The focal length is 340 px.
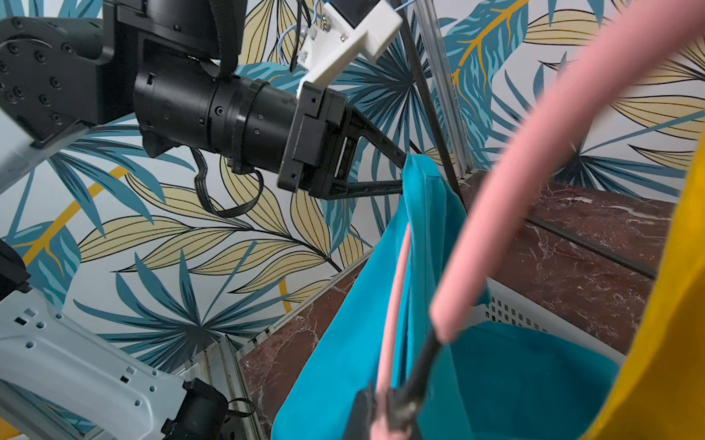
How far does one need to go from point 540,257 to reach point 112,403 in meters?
0.603

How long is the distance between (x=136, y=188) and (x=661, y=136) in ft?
2.919

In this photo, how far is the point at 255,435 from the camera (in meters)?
0.514

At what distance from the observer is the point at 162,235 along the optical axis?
657mm

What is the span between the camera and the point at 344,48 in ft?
0.777

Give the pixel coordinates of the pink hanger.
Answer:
[475,240]

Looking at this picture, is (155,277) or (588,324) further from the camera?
(155,277)

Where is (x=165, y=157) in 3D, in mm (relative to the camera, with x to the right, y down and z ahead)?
(-329, -105, 627)

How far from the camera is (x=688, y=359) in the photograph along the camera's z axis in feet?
0.304

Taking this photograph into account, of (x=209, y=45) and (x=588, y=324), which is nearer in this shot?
(x=209, y=45)

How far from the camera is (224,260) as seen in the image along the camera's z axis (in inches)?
28.28

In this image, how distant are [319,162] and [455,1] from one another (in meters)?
0.682

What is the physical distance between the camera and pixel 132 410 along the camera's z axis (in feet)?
1.207

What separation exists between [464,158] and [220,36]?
809mm

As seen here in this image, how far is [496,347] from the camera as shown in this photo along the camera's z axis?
0.359 m

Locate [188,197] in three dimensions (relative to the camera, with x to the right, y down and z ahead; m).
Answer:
(-0.304, -0.040, 0.660)

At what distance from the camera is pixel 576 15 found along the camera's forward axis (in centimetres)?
53.2
